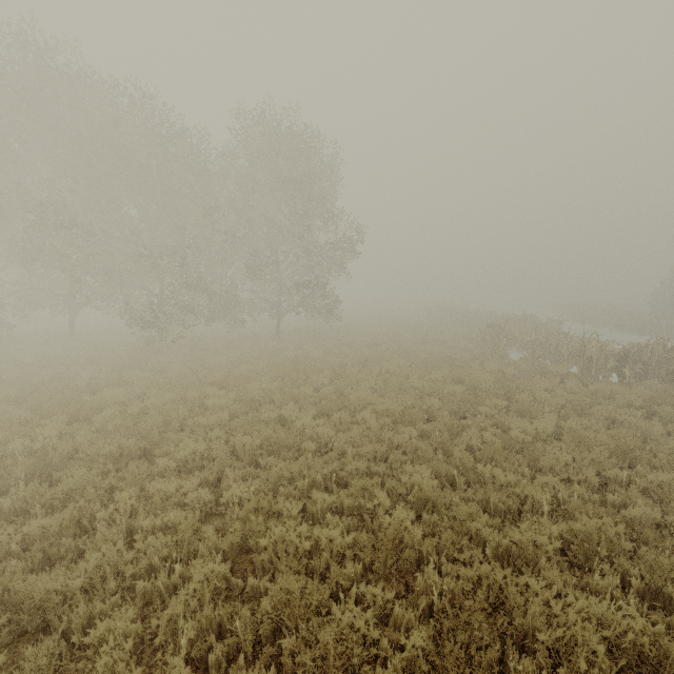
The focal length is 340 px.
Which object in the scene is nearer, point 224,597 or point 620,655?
point 620,655

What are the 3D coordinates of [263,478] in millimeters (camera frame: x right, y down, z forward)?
(-1369, 2650, 6305)

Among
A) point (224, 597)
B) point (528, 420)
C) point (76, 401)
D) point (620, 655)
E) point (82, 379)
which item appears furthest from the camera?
point (82, 379)

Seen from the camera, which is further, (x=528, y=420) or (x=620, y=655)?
(x=528, y=420)

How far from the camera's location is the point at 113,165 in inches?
667

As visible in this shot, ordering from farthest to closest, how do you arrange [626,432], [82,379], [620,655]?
[82,379], [626,432], [620,655]

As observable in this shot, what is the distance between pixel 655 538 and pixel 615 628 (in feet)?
6.54

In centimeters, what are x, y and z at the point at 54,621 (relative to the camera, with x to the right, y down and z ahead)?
(-309, 311, 368)

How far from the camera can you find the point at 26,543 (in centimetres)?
482

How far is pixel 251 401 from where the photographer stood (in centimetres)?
1023

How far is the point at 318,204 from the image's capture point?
20.4 metres

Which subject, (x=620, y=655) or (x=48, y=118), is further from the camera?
(x=48, y=118)

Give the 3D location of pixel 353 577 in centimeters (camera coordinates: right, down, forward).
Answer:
(21, 308, 432)

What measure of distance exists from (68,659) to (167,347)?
1730 centimetres

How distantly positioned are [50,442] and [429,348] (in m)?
16.2

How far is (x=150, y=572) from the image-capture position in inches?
177

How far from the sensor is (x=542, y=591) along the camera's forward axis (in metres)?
3.94

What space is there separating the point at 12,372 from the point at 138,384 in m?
6.01

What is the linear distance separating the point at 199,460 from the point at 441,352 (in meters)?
13.2

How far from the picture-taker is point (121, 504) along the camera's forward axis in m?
5.21

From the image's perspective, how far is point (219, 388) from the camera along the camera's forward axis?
11.9 meters

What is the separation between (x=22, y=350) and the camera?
18219 millimetres
